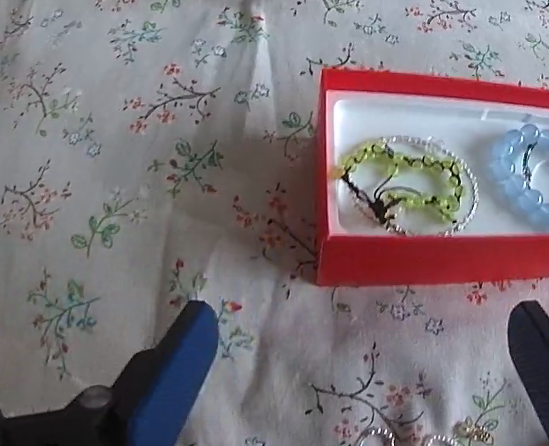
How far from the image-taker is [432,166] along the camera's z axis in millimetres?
199

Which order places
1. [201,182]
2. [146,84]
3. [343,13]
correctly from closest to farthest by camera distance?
[201,182], [146,84], [343,13]

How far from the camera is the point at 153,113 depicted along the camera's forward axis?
256mm

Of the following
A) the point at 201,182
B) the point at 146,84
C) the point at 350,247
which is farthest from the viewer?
the point at 146,84

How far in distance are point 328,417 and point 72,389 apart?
12.2cm

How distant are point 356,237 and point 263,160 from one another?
3.77 inches

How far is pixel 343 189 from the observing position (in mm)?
188

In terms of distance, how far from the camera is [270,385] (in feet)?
0.620

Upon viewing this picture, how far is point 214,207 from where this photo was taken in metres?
0.226

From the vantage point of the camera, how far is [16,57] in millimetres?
296

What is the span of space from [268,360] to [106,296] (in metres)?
0.085

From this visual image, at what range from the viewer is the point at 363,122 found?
0.211m

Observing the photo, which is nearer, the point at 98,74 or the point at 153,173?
the point at 153,173

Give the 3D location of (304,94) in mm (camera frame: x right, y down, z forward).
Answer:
(17, -80, 263)

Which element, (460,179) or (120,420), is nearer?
(120,420)

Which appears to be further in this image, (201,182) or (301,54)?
(301,54)

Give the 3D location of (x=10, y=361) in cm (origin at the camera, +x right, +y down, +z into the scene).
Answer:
(-14.2, 7.3, 19.1)

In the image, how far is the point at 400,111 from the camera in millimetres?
213

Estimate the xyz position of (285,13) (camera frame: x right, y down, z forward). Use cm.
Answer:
(0.4, -15.0, 28.9)

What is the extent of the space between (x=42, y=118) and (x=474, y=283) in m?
0.284

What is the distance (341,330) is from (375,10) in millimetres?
231

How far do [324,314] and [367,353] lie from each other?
2.8 cm

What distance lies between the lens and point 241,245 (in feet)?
0.713
